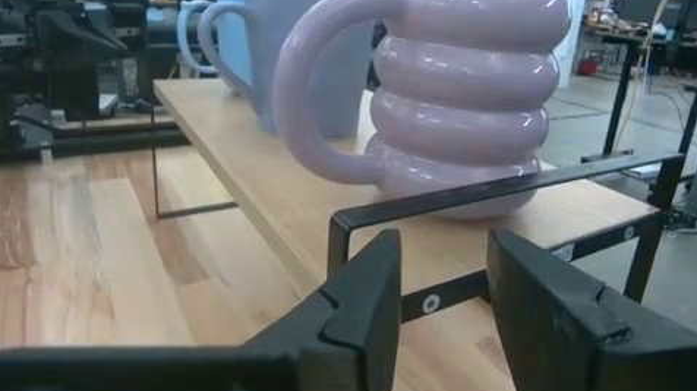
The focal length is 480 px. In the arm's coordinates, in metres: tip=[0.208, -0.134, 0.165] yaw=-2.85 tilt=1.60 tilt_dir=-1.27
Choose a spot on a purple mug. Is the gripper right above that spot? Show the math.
Purple mug: pixel (457, 82)
Spot straight below the gripper: below the image
Offset right in the image ≈ 0.011 m
Offset up in the image ≈ 0.100 m
Image right, in the arm's axes = (cos(yaw), sin(yaw)) = (cos(-2.85), sin(-2.85)) = (-0.958, -0.287)
Image up, in the arm's axes = (-sin(yaw), cos(yaw)) = (0.287, -0.958)
Move = offset right × image right + offset up × image up = 0.011 × (-0.958, -0.287) + 0.100 × (0.287, -0.958) = (0.018, -0.099) m
New position = tip + move = (0.208, -0.134) + (0.018, -0.099) = (0.226, -0.233) m
Length of the move = √(0.018² + (-0.099)²) = 0.101 m
Lined up (within 0.02 m)? 0.101 ≥ 0.02, so no
